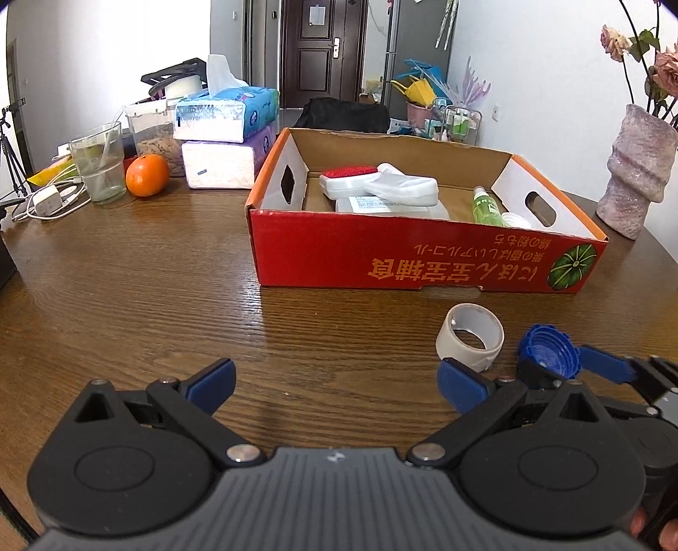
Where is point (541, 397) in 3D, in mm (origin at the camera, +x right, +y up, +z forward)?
(65, -36, 81)

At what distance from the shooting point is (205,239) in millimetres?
296

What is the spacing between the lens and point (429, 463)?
2.22 inches

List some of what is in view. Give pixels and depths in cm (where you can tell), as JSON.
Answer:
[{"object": "cap", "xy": [548, 350], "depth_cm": 19.7}, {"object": "red cardboard box", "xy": [423, 258], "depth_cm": 23.0}, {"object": "green bottle", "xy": [485, 207], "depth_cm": 32.1}, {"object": "glass", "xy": [98, 167]}, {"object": "tape roll", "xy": [470, 338]}]

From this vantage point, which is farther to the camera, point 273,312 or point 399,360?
point 273,312

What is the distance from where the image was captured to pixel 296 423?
168mm

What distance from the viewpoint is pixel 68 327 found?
197 mm

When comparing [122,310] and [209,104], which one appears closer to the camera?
[122,310]

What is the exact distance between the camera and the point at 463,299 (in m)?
0.252

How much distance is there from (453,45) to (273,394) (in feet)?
9.821

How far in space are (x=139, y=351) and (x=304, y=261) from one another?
14.0cm

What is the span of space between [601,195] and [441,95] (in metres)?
1.667

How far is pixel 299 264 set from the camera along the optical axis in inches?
9.12

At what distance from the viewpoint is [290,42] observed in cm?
341.0

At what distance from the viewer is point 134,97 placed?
6.656ft

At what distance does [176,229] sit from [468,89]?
223.8 cm

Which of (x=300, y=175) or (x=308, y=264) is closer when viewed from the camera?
(x=308, y=264)

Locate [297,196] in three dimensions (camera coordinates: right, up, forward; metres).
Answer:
(-0.042, 0.091, 0.326)
